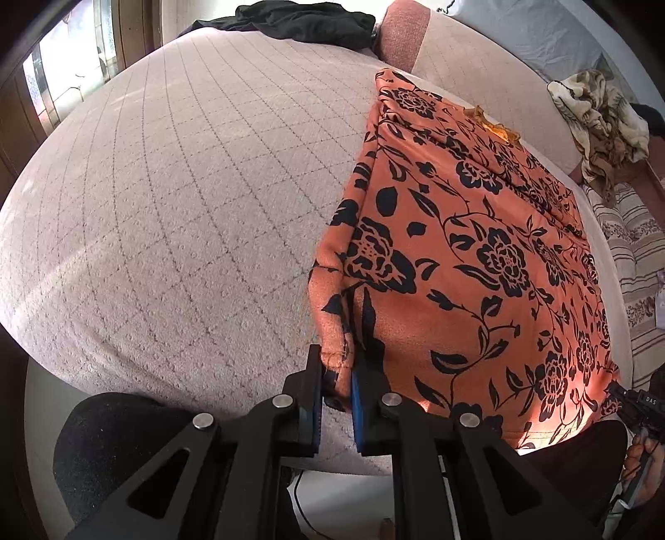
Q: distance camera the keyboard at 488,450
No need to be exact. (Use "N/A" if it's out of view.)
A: N/A
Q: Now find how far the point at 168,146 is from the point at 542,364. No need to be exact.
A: 39cm.
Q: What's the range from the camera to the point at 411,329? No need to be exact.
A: 15cm.
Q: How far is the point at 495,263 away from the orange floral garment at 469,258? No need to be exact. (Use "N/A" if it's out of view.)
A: 3cm.
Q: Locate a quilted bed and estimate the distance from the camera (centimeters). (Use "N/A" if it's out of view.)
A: 174,216, 15cm
